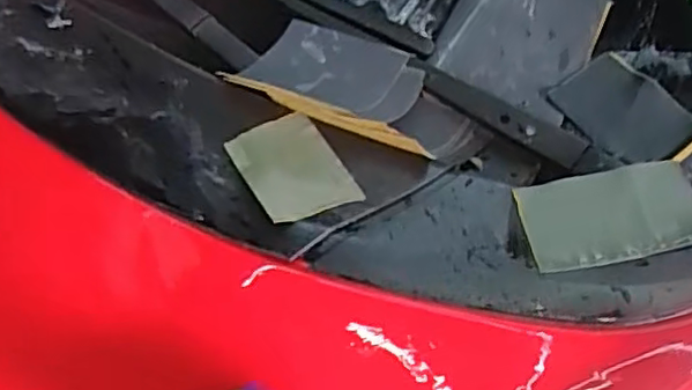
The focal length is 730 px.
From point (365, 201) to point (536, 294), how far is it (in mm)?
137

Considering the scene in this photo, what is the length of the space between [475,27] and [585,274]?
11.21 inches

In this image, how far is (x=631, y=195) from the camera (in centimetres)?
50.1

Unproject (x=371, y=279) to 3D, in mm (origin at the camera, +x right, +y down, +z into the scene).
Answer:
(17, 56, 489)

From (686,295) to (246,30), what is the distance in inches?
18.92

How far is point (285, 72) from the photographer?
2.261ft

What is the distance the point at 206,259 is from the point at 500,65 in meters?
0.32

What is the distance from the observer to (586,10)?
2.105ft

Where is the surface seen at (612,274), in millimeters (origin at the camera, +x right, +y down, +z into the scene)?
(174, 52, 473)

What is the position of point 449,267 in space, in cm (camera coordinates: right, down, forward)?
(6.9, 4.8, 48.6)

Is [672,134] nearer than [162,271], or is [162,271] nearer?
[162,271]

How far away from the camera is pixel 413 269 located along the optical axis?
48.9 cm

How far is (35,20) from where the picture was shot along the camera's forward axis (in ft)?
2.55

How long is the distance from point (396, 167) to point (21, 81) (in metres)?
0.38

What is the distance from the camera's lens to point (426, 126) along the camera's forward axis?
2.019 ft

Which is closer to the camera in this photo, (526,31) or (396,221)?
(396,221)

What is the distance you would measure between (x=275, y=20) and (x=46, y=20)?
0.25m

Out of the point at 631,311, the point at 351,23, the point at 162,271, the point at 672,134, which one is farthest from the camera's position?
the point at 351,23

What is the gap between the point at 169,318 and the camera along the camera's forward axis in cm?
49.6

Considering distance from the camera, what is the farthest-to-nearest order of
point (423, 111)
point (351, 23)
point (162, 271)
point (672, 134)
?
point (351, 23) > point (423, 111) > point (672, 134) > point (162, 271)

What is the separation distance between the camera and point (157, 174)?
57.0 cm

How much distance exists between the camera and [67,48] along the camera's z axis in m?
0.72

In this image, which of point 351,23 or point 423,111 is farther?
point 351,23
